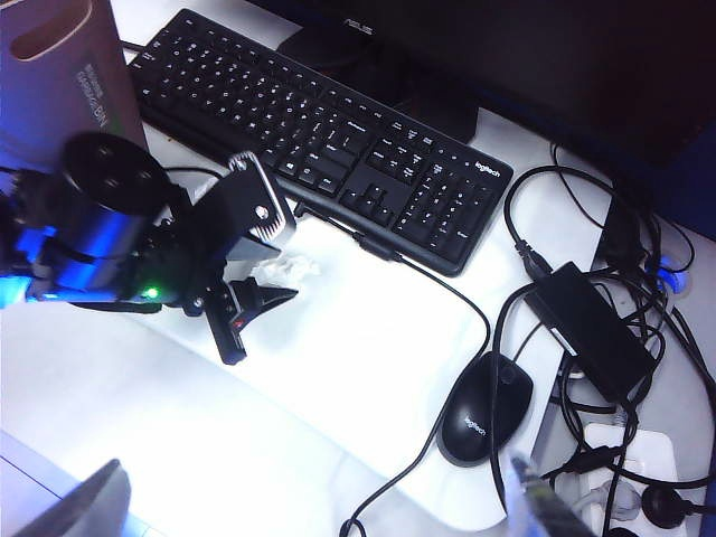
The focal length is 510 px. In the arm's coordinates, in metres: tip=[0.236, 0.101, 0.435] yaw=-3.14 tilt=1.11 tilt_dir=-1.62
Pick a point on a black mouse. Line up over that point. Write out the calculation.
Black mouse: at (482, 406)
Going straight down, the gripper lands: below the image
Error right in the image ≈ 0.142 m
Error up in the image ≈ 0.111 m
Image right, in the arm's axes = (cos(yaw), sin(yaw)) = (cos(-3.14), sin(-3.14)) = (-1.000, -0.002)
Image up, in the arm's axes = (-sin(yaw), cos(yaw)) = (0.002, -1.000)
Move = error right × image right + error up × image up = 0.142 × (-1.000, -0.002) + 0.111 × (0.002, -1.000) = (-0.142, -0.111) m
Target = tip + move = (0.236, 0.101) + (-0.142, -0.111) = (0.094, -0.010) m
Length of the move = √((-0.142)² + (-0.111)²) = 0.180 m
Already lined up (within 0.02 m)? 0.180 ≥ 0.02, so no
